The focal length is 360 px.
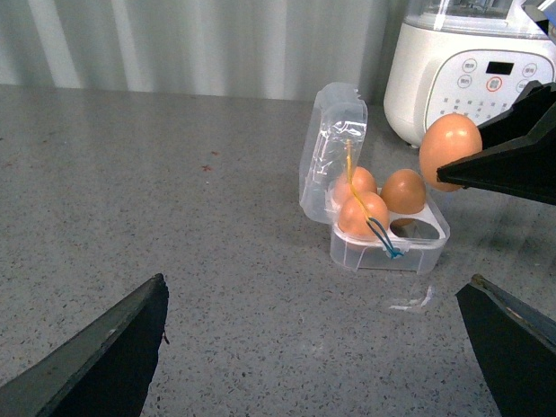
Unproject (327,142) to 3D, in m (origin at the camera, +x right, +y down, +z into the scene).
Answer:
(0.035, -0.046, 0.252)

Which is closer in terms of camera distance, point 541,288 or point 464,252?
point 541,288

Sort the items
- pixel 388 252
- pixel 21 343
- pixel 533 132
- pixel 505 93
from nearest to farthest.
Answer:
1. pixel 533 132
2. pixel 21 343
3. pixel 388 252
4. pixel 505 93

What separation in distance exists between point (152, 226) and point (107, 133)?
0.287m

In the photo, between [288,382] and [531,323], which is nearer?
[531,323]

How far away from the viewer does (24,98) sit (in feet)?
2.287

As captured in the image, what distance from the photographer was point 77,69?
740mm

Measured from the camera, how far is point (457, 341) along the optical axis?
0.250 meters

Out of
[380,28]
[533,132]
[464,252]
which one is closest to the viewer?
[533,132]

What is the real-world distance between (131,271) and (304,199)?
0.155 meters

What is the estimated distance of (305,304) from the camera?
0.899ft

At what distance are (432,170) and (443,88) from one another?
257 mm

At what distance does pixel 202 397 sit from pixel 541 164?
24.1 cm

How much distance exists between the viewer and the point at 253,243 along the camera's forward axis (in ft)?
1.104

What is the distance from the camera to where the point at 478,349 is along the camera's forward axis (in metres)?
0.092

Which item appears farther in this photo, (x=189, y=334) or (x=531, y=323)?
(x=189, y=334)

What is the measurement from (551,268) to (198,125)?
521 mm

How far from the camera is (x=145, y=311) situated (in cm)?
8.4

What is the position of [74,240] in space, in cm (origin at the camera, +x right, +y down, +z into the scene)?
(-18.7, 2.9, 32.8)

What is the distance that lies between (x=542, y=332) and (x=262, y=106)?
2.285ft

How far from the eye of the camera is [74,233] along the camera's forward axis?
1.107 ft

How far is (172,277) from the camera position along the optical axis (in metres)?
0.293

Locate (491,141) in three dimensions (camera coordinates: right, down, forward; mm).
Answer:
(157, -49, 260)
